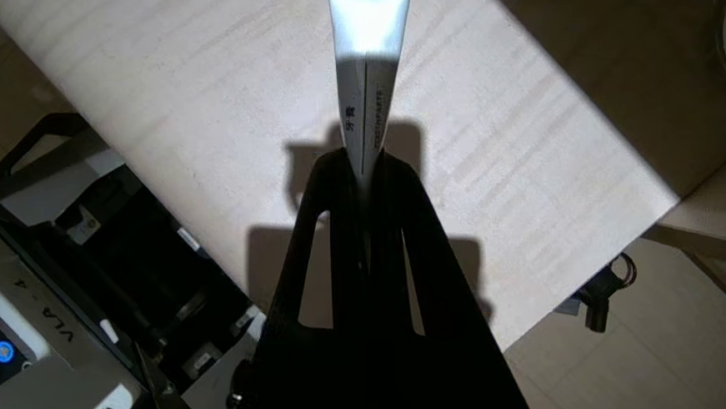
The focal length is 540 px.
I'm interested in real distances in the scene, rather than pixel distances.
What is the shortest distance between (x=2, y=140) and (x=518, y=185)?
1151 mm

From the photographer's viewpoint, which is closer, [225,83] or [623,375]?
[225,83]

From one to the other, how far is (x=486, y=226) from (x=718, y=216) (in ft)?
0.332

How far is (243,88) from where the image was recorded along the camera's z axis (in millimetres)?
276

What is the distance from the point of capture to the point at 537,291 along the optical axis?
0.290 meters

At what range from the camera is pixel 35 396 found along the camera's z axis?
0.306m

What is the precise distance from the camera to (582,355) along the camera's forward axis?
115.0 cm

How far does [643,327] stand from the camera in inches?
45.00

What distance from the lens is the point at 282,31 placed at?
0.898 feet

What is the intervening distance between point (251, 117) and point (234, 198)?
44mm

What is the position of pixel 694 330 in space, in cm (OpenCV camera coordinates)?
(66.6, 25.1, 114.8)

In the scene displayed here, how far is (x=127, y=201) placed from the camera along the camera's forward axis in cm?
85.0

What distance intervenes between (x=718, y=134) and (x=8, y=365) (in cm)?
49.8

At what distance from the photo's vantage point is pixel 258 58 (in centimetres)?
27.5

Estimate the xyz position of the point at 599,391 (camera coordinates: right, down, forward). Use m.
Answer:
(0.484, 0.384, 1.160)

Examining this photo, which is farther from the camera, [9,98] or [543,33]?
[9,98]

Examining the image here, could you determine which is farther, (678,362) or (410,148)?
(678,362)
